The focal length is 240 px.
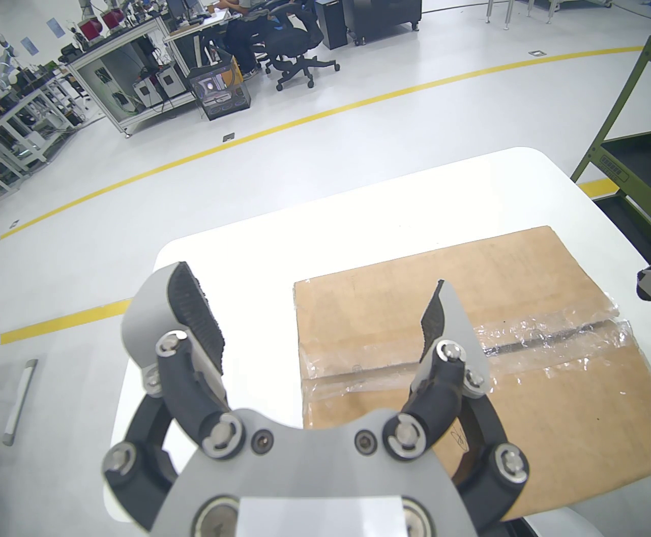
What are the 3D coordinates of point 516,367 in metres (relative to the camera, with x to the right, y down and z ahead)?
(0.171, 0.083, 0.199)

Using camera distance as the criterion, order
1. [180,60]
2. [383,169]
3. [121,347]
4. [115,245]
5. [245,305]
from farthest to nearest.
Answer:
[180,60]
[115,245]
[383,169]
[121,347]
[245,305]

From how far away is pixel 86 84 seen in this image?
7.676 feet

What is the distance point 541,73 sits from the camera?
1.810 m

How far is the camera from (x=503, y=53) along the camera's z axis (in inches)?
82.62

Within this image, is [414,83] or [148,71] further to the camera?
[148,71]

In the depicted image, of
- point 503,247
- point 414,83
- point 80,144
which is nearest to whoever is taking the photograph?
point 503,247

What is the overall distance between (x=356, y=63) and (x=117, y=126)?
2.836m

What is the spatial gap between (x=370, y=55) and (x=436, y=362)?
3511 millimetres

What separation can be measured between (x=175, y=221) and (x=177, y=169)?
0.710 m

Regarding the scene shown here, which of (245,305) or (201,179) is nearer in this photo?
(245,305)

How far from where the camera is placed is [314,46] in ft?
7.619

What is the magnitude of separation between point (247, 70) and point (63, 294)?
3.296 metres

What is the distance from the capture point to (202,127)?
8.089ft

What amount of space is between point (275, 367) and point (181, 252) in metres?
0.414

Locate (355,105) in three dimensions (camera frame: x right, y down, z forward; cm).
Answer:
(33.0, -142.3, 204.8)

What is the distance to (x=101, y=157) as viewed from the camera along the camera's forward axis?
2.714m

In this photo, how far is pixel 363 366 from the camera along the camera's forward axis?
0.772ft

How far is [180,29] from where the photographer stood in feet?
6.998

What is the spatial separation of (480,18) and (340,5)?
1776 mm

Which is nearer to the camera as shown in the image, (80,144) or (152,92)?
(152,92)

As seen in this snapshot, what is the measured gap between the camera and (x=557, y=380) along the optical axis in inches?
7.54

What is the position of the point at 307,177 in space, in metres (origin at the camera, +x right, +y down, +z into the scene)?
(-0.064, -0.645, 1.667)
